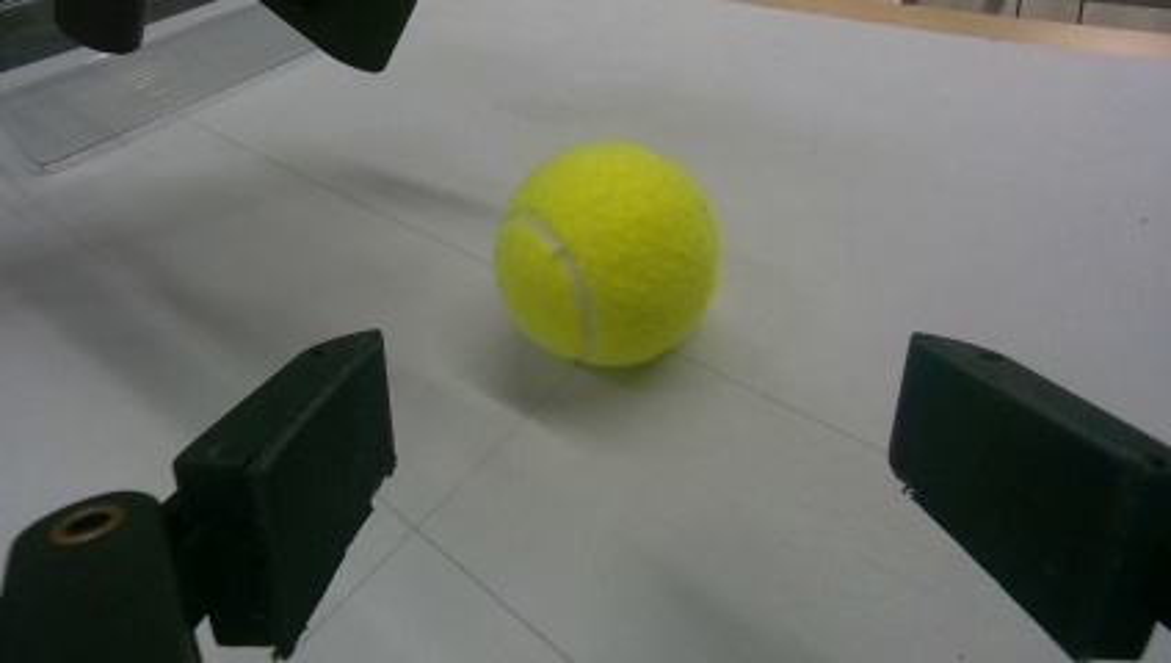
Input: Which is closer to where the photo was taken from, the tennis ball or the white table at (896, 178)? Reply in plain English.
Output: The tennis ball is in front.
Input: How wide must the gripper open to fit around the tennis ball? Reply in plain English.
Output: About 6.3 cm, judging by the image.
